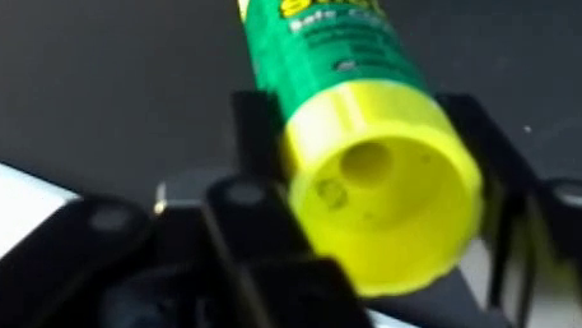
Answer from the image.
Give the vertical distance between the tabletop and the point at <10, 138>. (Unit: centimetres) 0.0
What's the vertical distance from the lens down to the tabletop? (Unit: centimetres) 24.9
